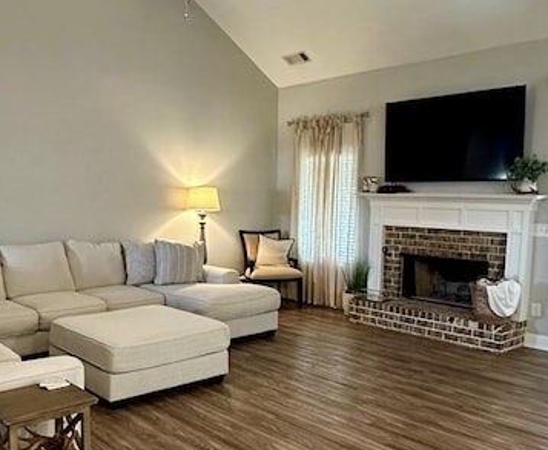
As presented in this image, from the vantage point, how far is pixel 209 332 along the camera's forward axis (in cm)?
398

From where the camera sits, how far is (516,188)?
5.35 meters

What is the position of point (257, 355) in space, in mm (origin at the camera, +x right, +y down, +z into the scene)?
(-161, 1138, 4840)

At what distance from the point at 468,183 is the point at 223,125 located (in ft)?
9.65

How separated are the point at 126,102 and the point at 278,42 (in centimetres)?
203

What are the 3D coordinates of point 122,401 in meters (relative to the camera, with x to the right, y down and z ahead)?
(-1.02, 1.18, 3.62)

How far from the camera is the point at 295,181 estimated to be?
23.8 ft

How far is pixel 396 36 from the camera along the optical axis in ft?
19.2

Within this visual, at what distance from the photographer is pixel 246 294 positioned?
203 inches

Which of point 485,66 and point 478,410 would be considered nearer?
point 478,410

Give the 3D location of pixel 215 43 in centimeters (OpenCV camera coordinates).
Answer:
(-73, -225, 670)

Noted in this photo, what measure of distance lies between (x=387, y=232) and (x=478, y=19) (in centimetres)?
238

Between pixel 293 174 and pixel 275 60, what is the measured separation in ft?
4.87

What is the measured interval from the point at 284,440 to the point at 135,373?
3.48 ft

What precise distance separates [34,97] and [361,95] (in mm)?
3704

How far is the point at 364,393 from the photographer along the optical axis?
13.3ft

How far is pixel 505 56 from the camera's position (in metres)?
5.49

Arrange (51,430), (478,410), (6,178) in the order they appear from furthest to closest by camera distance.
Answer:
1. (6,178)
2. (478,410)
3. (51,430)

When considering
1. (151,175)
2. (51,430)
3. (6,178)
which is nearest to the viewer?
(51,430)

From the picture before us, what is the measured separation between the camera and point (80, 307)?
4533 millimetres

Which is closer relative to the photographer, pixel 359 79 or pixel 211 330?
pixel 211 330

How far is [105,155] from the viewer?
5.71 meters
